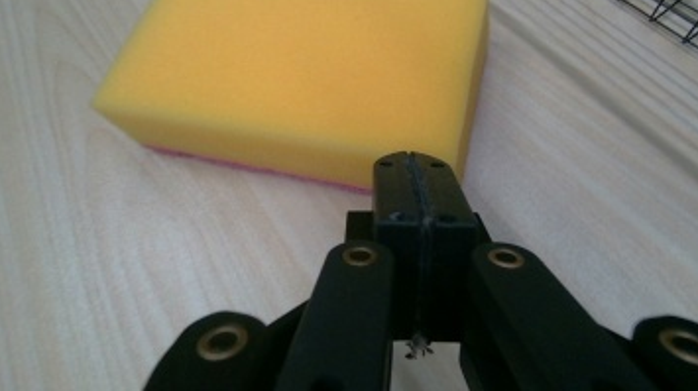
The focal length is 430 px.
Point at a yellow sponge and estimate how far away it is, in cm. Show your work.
Position in the image: (297, 67)
Edge pixels: (123, 50), (475, 85)
Span in pixels = sqrt((475 - 123)^2 + (85 - 50)^2) = 354 px
Physical span ≈ 10.8 cm
Distance = focal length * physical span / span in pixels = 430 * 10.8 / 354 = 13.1 cm
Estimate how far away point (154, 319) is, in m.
0.125
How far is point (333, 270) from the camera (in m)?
0.067
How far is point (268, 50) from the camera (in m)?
0.127
